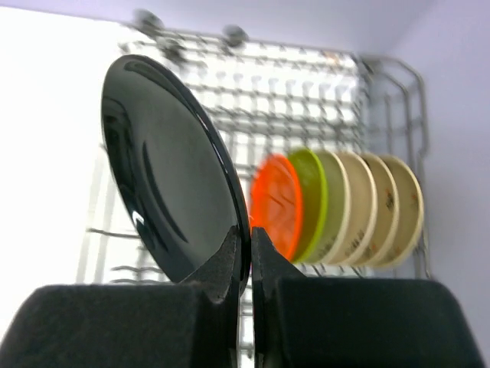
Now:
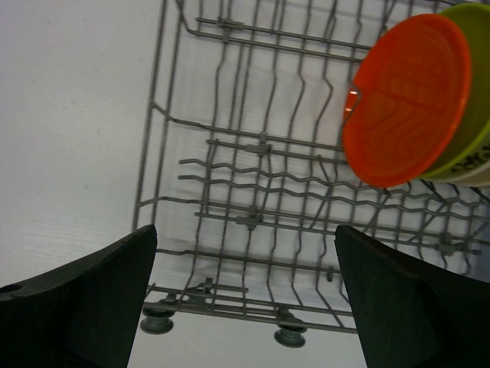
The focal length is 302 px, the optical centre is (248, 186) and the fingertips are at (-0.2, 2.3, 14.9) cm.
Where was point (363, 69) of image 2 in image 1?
[258, 184]
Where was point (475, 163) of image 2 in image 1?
[326, 252]
